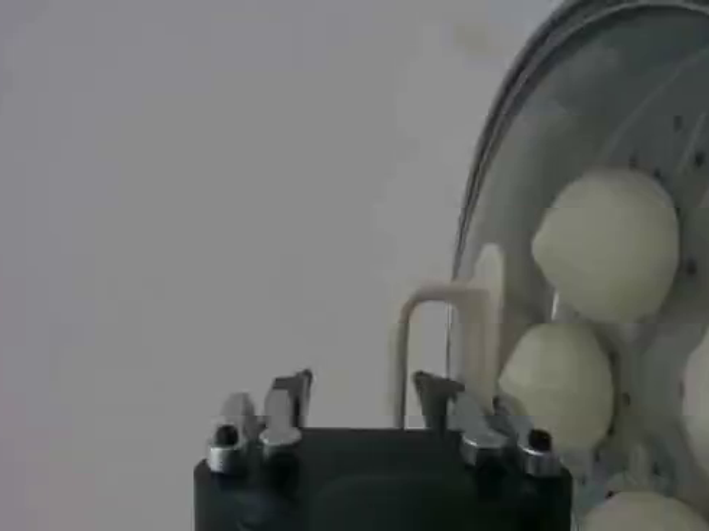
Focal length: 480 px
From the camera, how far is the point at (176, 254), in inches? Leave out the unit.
21.2
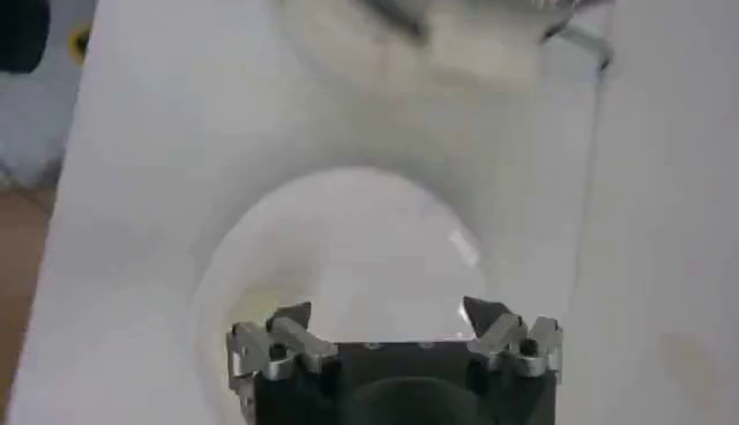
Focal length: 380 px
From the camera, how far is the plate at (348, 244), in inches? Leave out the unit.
15.9
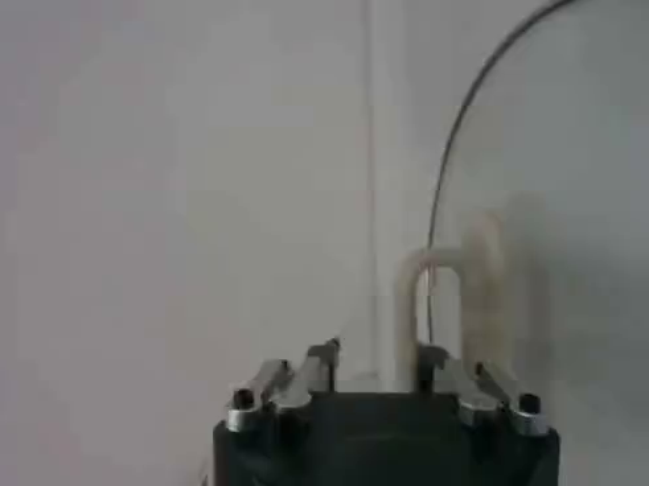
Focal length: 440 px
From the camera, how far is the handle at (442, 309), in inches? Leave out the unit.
12.5
